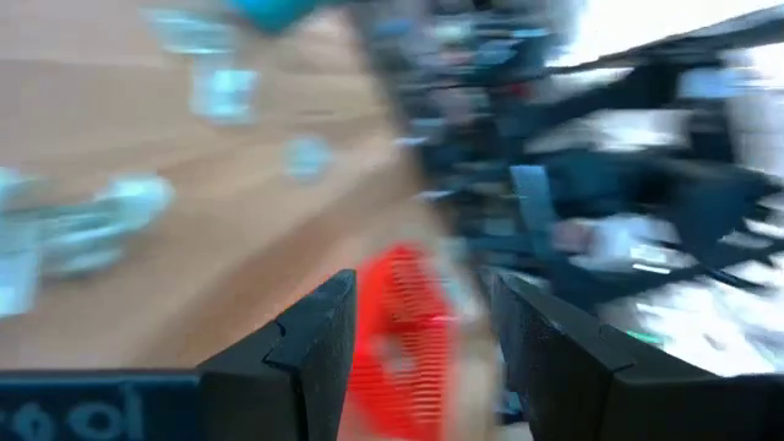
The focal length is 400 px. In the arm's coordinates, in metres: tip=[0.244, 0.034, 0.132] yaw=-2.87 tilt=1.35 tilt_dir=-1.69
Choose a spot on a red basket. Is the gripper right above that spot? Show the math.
Red basket: pixel (404, 314)
Going straight down, the gripper lands at: (116, 400)
Error right in the image ≈ 0.229 m
Error up in the image ≈ 0.159 m
Image right, in the arm's axes = (cos(yaw), sin(yaw)) = (cos(-2.87), sin(-2.87)) = (-0.963, -0.268)
Image up, in the arm's axes = (-sin(yaw), cos(yaw)) = (0.268, -0.963)
Move = error right · image right + error up · image up = 0.229 · (-0.963, -0.268) + 0.159 · (0.268, -0.963) = (-0.178, -0.214) m
Goal = tip + move = (0.244, 0.034) + (-0.178, -0.214) = (0.066, -0.180) m
Length of the move = √((-0.178)² + (-0.214)²) = 0.278 m
Lined up (within 0.02 m)? 0.278 ≥ 0.02, so no
